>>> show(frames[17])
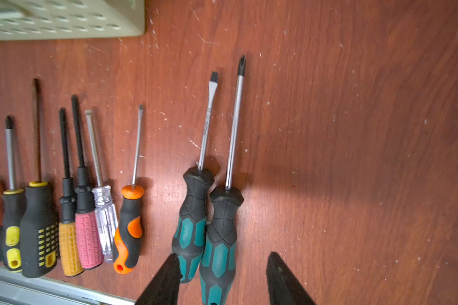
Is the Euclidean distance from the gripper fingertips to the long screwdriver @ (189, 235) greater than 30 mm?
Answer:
Yes.
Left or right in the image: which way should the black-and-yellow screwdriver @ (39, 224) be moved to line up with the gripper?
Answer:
right
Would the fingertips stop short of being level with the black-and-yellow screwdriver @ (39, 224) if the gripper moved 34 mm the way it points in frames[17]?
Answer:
Yes.
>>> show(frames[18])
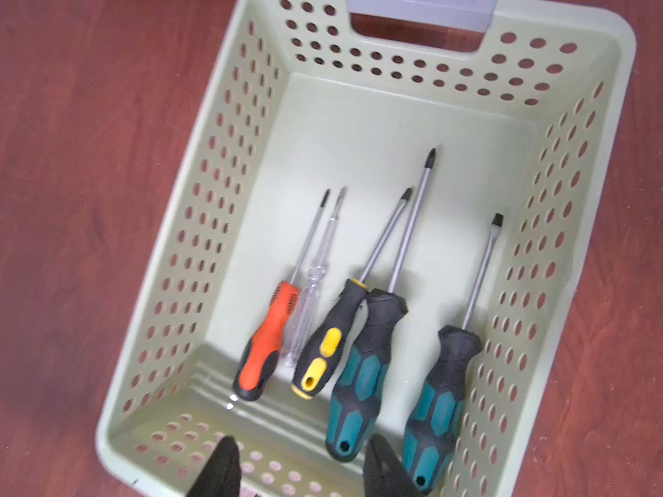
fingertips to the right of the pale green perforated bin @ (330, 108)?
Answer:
No.
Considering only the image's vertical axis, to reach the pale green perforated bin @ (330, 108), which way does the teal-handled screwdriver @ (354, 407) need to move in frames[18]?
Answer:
up
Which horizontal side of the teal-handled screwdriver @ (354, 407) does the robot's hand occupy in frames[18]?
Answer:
left
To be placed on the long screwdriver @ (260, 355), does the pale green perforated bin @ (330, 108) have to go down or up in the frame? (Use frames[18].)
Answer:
down
